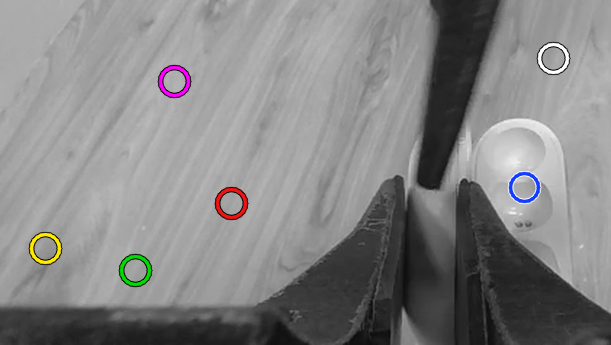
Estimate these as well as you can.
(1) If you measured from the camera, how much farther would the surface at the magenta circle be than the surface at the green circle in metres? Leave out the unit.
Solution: 0.082
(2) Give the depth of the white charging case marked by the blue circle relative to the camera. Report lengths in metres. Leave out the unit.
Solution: 0.151
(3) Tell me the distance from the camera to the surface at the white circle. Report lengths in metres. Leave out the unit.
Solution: 0.507
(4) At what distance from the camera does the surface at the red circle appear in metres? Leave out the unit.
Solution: 0.538
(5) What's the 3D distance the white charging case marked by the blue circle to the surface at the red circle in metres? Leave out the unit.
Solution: 0.403
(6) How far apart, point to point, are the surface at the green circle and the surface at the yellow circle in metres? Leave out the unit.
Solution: 0.086
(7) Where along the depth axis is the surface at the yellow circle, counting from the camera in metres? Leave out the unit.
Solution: 0.571
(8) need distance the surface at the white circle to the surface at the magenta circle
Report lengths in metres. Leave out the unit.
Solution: 0.349
